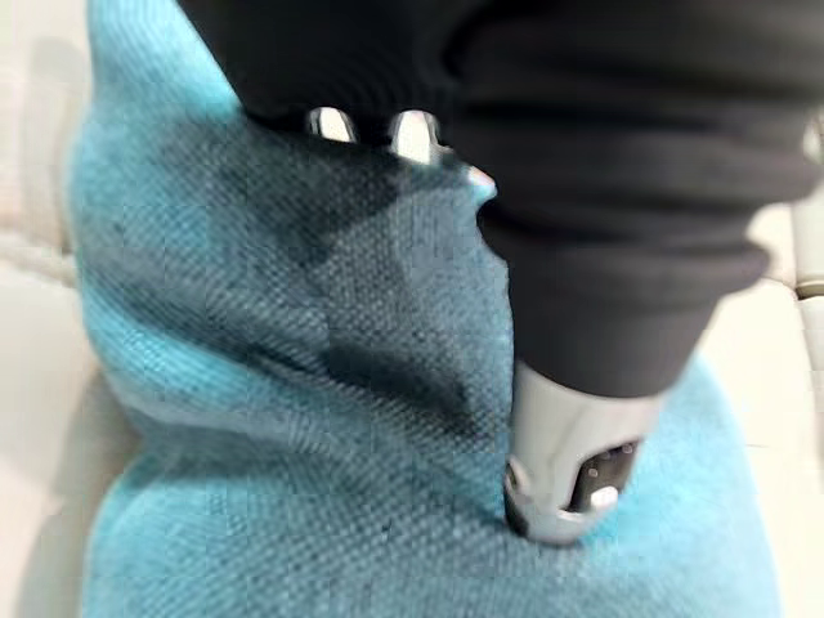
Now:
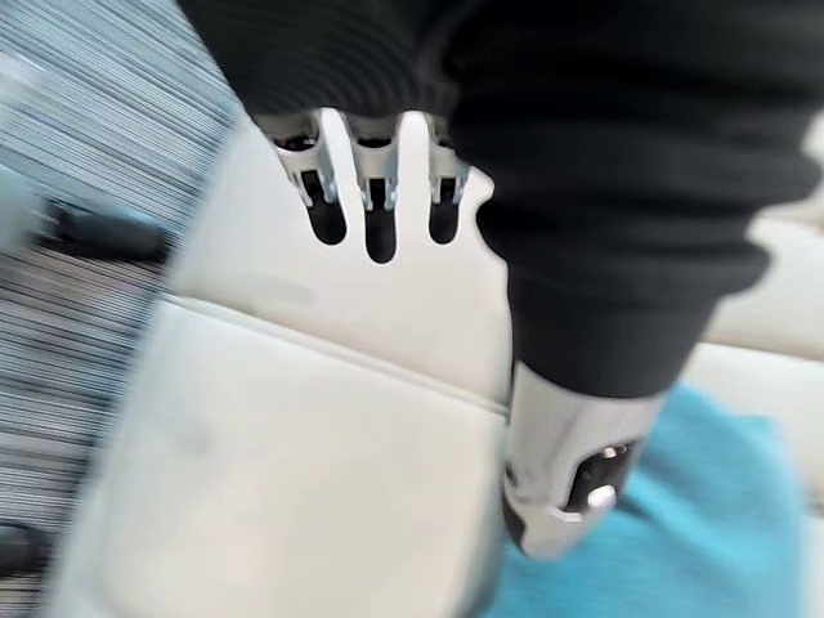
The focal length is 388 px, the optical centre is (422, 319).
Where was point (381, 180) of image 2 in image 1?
moved
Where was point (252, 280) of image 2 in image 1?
out of view
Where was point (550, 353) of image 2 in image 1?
on the gripper
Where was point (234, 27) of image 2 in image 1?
on the gripper
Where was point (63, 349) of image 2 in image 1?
out of view
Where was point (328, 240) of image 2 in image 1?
moved
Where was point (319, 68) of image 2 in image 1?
on the gripper
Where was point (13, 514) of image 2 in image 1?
out of view
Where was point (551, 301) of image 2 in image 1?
on the gripper
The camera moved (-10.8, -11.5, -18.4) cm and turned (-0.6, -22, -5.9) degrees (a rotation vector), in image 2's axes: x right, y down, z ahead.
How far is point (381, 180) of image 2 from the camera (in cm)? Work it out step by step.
In image 1: it moved, so can't triangulate
Depth by eye ≈ 14.0 cm
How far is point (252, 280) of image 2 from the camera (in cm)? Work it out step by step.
In image 1: out of view, so can't triangulate
Depth by eye ≈ 24.4 cm
